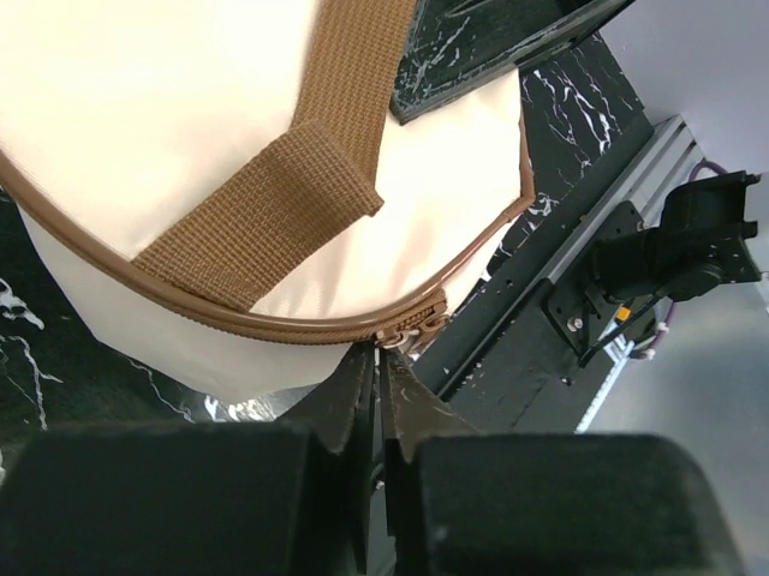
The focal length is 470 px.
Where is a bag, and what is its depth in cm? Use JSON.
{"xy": [198, 147], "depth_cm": 11.5}
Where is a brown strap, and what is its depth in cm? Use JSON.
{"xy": [305, 189], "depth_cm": 11.1}
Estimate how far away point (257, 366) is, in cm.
15.8
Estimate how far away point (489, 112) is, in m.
0.154
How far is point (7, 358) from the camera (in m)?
0.247
